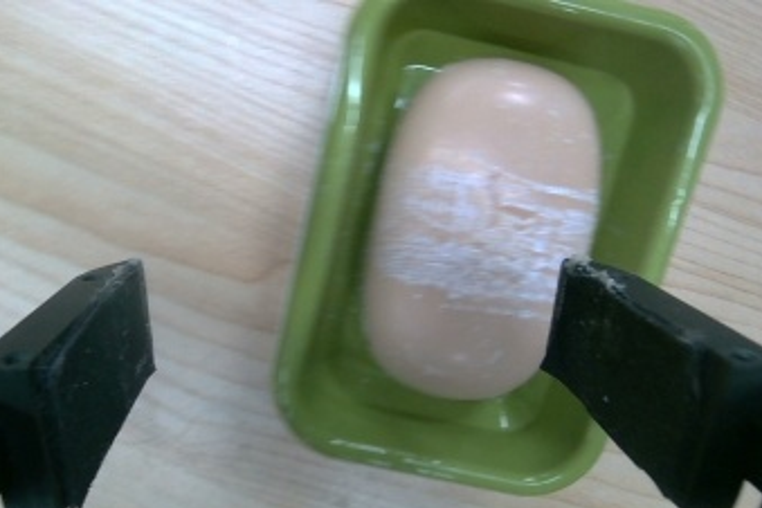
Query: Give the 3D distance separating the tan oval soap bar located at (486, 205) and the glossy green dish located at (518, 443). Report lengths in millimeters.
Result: Best guess: 68 millimeters.
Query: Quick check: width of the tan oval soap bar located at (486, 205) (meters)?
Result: I'd estimate 0.055 meters.
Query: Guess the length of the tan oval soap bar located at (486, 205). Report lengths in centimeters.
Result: Roughly 8.5 centimeters.
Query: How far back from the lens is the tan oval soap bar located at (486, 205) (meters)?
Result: I'd say 0.118 meters.
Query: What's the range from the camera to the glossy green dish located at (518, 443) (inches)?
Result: 5.3 inches, roughly.
